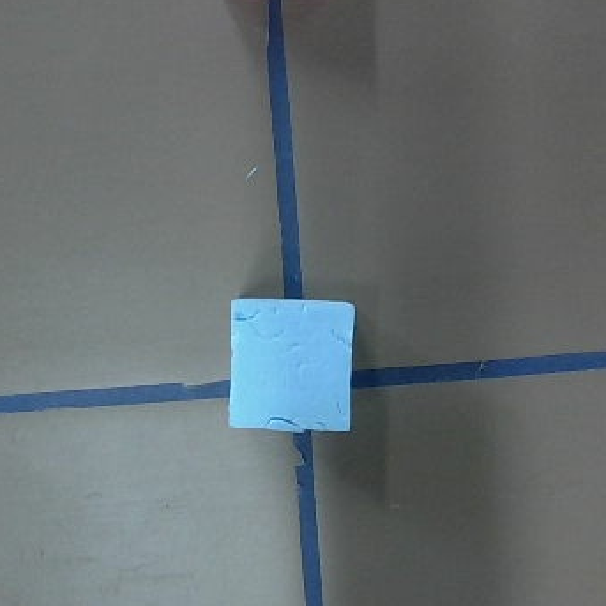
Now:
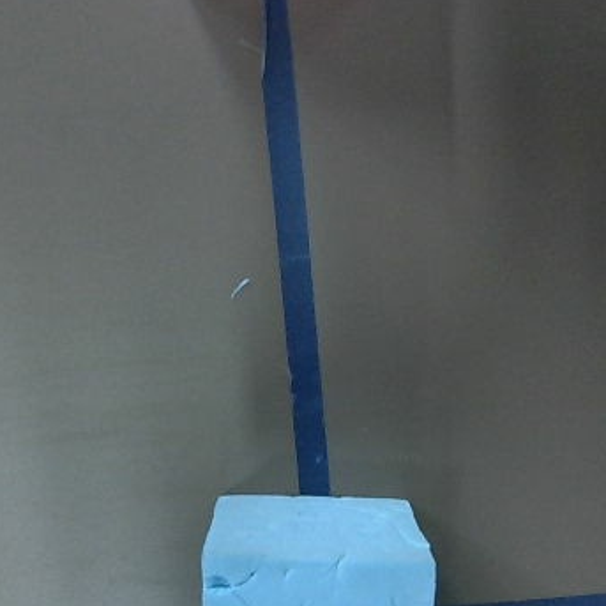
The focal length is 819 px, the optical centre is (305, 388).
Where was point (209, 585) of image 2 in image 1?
[234, 318]
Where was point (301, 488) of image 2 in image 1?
[285, 295]
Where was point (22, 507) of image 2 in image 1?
[120, 303]
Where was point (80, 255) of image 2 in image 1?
[158, 152]
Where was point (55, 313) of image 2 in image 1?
[143, 186]
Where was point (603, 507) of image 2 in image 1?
[464, 309]
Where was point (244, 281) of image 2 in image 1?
[253, 169]
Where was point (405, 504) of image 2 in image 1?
[346, 303]
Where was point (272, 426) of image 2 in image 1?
[269, 256]
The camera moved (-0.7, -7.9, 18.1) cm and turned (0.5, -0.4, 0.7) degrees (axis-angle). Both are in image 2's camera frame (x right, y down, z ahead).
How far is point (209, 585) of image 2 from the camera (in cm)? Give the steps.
In image 1: (234, 318)
Lens distortion: small
Corrected for the turn = (234, 318) rotated by (-0.5, 0.4, -0.7) degrees = (239, 326)
Parallax in y = 326 - 585 = -259 px
Pixels from centre = 326 - 388 = -62 px
Depth = (focal length * move down - pixels from centre * move ahead) / parallax = (819 * (-7.9) - (-62) * 18.1) / (-259) = (-6470.1 - (-1122.2)) / (-259) = -5347.9 / (-259) = 20.6 cm
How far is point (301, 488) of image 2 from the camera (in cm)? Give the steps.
In image 1: (285, 295)
Lens distortion: small
Corrected for the turn = (285, 295) rotated by (-0.5, 0.4, -0.7) degrees = (290, 302)
Parallax in y = 302 - 488 = -186 px
Pixels from centre = 302 - 388 = -86 px
Depth = (focal length * move down - pixels from centre * move ahead) / parallax = (819 * (-7.9) - (-86) * 18.1) / (-186) = (-6470.1 - (-1556.6)) / (-186) = -4913.5 / (-186) = 26.4 cm
